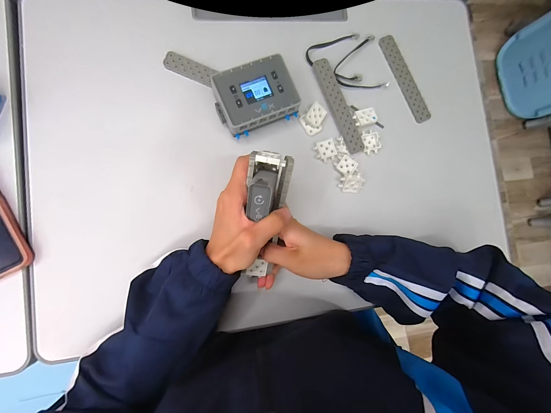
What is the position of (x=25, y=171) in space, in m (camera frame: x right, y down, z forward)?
(-0.318, -0.044, 0.314)

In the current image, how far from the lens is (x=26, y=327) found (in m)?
0.302

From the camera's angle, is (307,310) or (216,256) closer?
(216,256)

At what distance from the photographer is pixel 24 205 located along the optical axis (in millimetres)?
310

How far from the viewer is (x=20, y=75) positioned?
0.320 m

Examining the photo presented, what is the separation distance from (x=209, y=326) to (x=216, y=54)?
367 millimetres

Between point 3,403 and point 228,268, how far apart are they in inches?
26.94

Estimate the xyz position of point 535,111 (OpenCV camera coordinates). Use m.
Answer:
(1.183, -0.434, 1.121)

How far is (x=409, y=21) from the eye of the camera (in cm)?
44.8

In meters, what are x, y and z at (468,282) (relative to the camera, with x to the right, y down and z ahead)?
(0.210, 0.082, 0.268)

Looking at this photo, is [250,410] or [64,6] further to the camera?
[64,6]

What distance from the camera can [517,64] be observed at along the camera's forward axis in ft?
3.706

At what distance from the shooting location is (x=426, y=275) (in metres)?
0.262

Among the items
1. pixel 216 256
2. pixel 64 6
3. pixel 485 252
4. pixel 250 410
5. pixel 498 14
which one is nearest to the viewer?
pixel 250 410

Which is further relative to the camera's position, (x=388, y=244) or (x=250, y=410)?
(x=388, y=244)

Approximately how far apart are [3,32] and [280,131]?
1.233 feet

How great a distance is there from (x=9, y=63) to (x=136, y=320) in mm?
364

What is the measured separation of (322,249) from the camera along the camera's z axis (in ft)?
0.894

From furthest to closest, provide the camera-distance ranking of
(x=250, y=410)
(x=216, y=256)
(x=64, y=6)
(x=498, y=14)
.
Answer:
(x=498, y=14), (x=64, y=6), (x=216, y=256), (x=250, y=410)

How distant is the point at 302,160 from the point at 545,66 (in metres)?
1.399

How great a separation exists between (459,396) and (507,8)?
171.3 centimetres

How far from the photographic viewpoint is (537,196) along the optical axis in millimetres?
1161

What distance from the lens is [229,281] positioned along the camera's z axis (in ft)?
0.892
